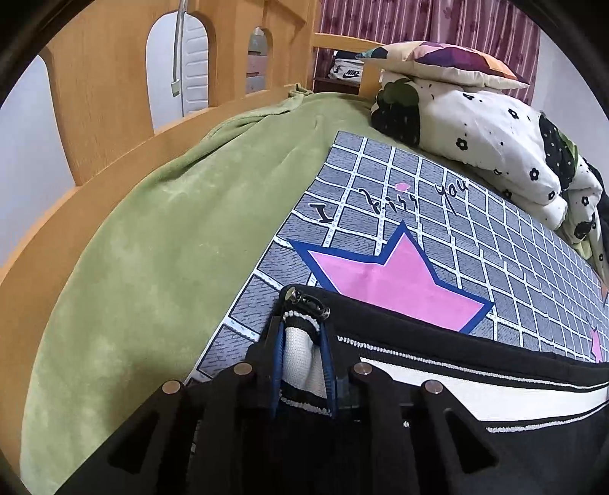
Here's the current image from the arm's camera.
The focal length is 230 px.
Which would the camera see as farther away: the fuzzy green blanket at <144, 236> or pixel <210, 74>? pixel <210, 74>
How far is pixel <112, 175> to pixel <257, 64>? about 17.0 inches
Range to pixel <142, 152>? about 7.5 inches
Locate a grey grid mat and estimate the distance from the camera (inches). <437, 213>, 9.8 inches
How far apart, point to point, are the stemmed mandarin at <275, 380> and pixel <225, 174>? I don't see the stemmed mandarin anywhere in the frame.
